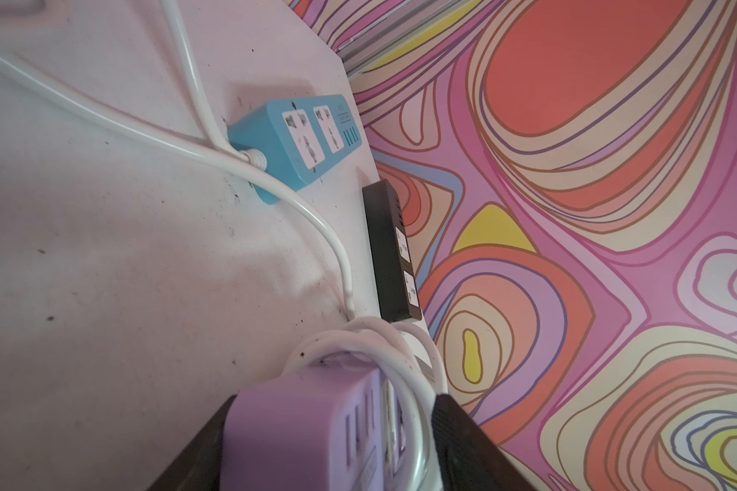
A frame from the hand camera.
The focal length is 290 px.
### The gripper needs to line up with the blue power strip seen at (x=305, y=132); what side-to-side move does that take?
Left 2.3 centimeters.

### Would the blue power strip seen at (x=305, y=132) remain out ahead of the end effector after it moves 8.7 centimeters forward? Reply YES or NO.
YES.

